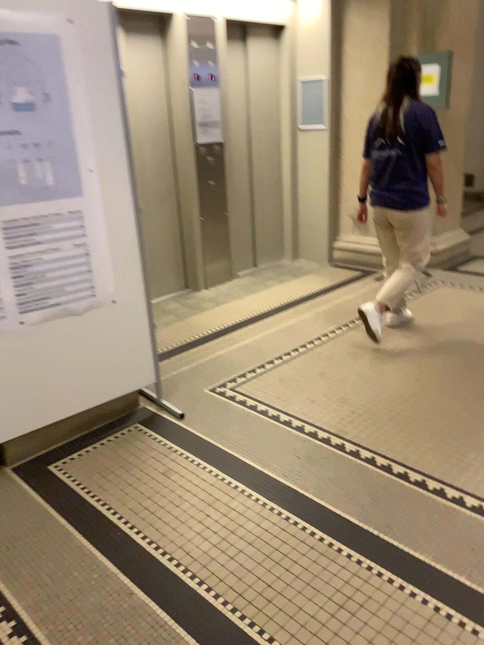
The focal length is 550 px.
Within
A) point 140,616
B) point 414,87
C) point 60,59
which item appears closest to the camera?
point 140,616

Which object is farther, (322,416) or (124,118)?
(322,416)

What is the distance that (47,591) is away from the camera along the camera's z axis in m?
1.84

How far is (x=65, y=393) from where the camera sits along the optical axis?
103 inches

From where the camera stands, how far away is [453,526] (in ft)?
6.58

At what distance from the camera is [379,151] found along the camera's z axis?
332 centimetres

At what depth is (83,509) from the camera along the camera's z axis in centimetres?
222

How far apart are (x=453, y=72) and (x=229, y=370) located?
9.57 ft

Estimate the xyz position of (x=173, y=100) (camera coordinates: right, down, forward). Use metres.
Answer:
(-0.55, -1.78, 4.36)

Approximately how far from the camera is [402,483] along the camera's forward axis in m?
2.28

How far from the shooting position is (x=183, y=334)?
399 centimetres

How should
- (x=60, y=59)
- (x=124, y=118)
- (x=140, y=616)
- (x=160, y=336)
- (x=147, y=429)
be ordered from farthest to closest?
(x=160, y=336)
(x=147, y=429)
(x=124, y=118)
(x=60, y=59)
(x=140, y=616)

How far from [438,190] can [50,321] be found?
237cm

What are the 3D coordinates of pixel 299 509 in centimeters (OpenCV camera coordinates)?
(23, 73, 217)

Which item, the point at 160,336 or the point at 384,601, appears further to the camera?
the point at 160,336

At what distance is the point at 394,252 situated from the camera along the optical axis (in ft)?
12.0

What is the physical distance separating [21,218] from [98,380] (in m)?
0.87

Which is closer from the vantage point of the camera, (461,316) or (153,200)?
(461,316)

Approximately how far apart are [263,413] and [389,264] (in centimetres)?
152

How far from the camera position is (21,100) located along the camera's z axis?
2163 millimetres

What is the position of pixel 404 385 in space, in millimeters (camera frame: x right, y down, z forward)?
(908, 353, 3065)

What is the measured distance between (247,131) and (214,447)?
10.8ft

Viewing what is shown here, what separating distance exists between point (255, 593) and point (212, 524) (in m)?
0.36
